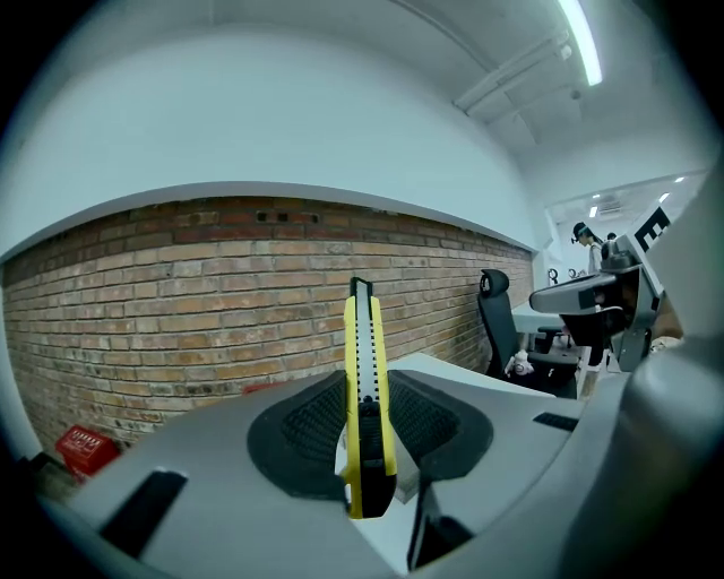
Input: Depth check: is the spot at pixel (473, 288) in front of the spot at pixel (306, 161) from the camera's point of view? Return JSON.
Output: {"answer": false}
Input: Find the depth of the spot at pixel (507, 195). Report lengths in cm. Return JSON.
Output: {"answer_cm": 122.8}
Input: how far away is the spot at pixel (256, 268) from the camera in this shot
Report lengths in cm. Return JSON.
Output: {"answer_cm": 50.8}
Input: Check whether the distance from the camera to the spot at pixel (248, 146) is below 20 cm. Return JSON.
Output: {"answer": false}
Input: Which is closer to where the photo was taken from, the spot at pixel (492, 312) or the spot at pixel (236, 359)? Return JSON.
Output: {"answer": "spot at pixel (236, 359)"}
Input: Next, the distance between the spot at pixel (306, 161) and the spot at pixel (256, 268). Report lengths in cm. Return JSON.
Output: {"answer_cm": 38.1}
